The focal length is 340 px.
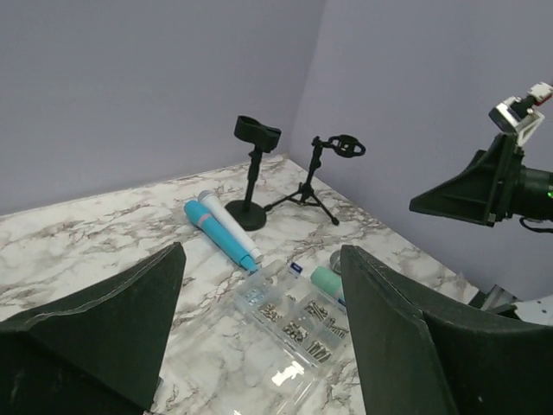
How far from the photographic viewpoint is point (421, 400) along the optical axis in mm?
73

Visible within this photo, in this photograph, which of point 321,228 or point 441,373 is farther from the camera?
point 321,228

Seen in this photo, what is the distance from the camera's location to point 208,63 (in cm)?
80.3

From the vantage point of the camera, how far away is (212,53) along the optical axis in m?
0.80

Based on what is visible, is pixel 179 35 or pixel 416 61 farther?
pixel 416 61

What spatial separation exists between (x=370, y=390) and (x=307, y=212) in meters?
0.82

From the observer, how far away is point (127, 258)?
649 mm

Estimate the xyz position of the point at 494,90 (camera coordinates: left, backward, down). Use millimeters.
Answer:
(-468, -725, -263)

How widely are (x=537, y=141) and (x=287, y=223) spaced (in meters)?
0.57

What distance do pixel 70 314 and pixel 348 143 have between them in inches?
32.66

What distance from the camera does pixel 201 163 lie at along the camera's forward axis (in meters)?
0.96

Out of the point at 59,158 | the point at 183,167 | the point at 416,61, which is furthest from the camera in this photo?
the point at 183,167

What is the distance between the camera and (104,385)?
8.2 centimetres

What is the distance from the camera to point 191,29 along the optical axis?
28.72 inches

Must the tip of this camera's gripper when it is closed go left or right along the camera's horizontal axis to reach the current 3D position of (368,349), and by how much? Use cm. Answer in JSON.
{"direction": "right", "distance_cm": 3.5}

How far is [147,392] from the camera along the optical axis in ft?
0.36

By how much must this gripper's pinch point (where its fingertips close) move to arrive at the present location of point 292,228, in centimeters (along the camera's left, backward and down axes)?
(-4.0, -69.9, 2.4)

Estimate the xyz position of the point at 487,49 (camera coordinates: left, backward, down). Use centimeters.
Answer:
(-44.7, -71.5, -34.6)

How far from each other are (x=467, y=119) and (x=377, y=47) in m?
0.30

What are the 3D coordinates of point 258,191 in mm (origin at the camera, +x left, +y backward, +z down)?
(56, -951, -56)

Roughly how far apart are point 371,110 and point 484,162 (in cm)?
62.3

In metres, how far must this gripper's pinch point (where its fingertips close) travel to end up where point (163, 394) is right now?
0.42

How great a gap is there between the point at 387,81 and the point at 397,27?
0.420 ft

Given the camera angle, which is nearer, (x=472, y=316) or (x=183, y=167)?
(x=472, y=316)

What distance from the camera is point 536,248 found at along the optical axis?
750mm

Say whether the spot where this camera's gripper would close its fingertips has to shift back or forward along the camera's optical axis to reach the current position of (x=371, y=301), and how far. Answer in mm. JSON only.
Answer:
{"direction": "back", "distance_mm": 45}

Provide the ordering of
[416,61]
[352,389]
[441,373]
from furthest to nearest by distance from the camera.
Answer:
[416,61] > [352,389] > [441,373]
